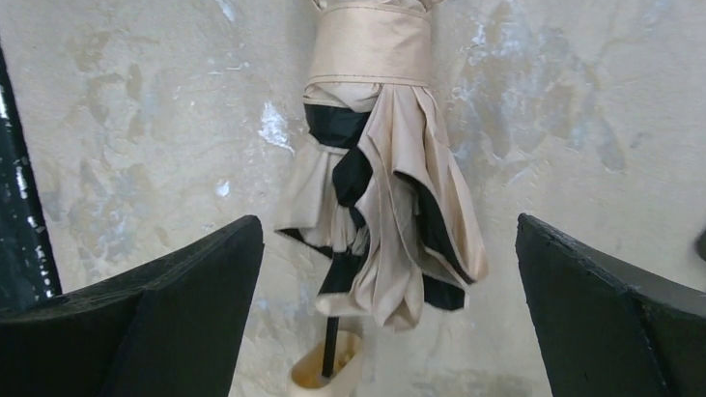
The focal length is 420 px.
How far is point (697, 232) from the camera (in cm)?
24.7
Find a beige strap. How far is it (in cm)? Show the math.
Position in the image: (372, 46)
Opposite edges: (315, 43), (429, 45)
Size in the image = √((429 − 315)² + (45 − 43)²) = 114 px
Physical size ≈ 4.6 cm
Depth = focal length × physical size ÷ size in the image = 420 × 4.6 ÷ 114 = 16.9 cm
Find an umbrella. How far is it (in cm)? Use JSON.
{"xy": [375, 206], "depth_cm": 15.5}
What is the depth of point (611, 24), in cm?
21.7
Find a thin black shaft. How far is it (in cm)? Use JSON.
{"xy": [332, 326], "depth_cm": 22.9}
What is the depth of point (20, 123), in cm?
22.9
